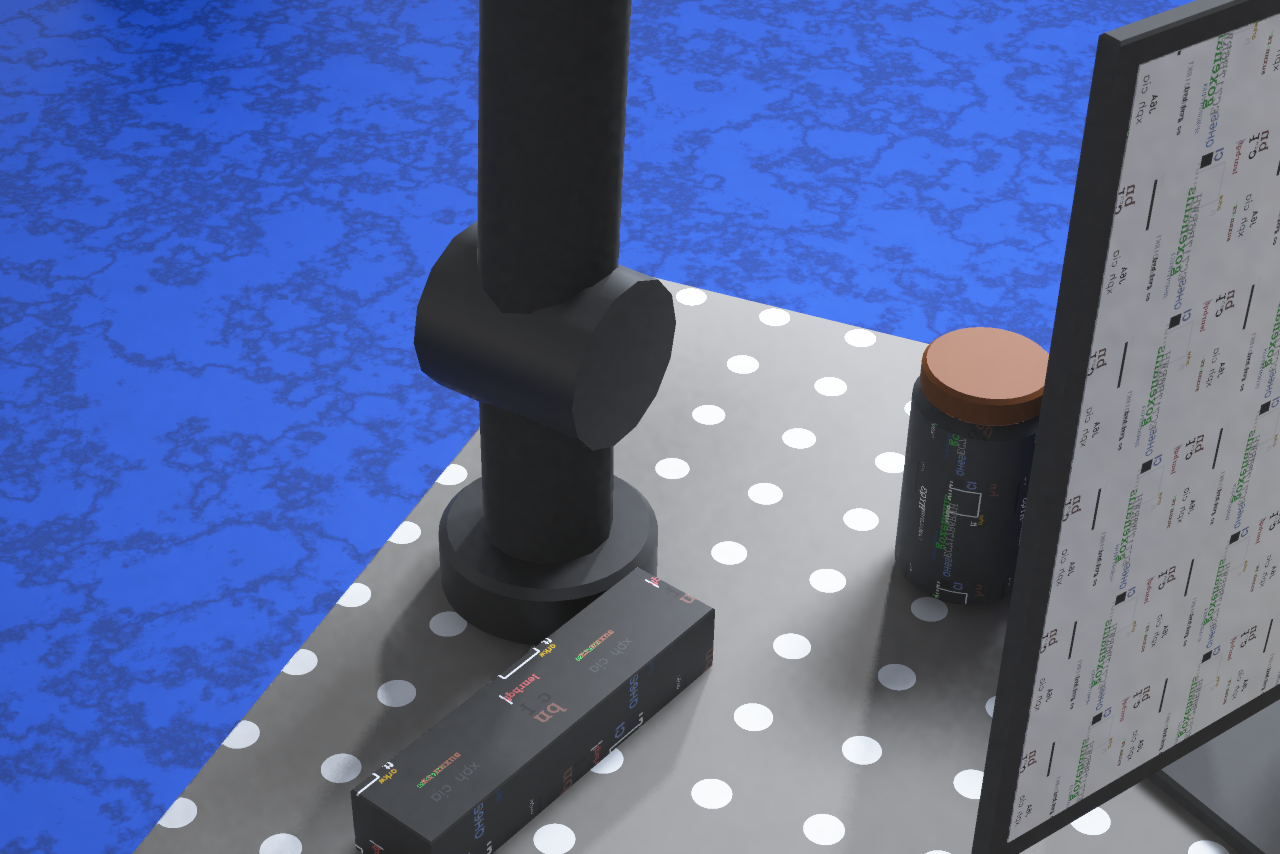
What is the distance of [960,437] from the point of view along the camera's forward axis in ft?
3.188

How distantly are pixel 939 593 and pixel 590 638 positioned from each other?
0.179 m

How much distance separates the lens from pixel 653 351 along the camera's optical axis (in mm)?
959

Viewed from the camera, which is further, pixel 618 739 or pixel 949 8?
pixel 949 8

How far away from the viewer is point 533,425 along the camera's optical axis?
37.52 inches

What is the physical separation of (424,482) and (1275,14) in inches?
64.36

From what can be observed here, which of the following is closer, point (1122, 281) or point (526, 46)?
point (1122, 281)

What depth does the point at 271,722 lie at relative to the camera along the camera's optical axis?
0.964 metres

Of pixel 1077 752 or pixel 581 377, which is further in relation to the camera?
pixel 581 377

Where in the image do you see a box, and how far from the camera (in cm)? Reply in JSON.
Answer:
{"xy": [538, 724], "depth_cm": 91.5}

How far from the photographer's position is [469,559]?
1002 millimetres

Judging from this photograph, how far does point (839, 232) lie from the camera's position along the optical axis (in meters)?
2.593

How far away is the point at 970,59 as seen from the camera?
9.711 feet

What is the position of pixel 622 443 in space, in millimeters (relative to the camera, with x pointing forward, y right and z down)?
(1133, -9, 9)

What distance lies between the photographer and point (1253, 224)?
0.668 metres

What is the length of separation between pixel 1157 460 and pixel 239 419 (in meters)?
1.677

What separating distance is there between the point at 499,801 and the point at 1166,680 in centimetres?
27.7

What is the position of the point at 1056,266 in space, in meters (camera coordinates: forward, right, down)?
(2.540, 0.489, -0.189)
